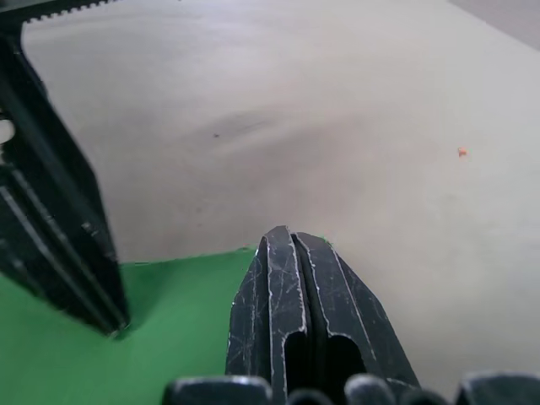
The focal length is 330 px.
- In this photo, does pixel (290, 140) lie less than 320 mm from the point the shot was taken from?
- Yes.
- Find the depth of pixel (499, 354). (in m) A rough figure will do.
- 0.09 m.
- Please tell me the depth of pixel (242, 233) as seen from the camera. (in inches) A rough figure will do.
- 4 in.
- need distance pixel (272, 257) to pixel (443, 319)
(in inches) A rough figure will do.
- 2 in.
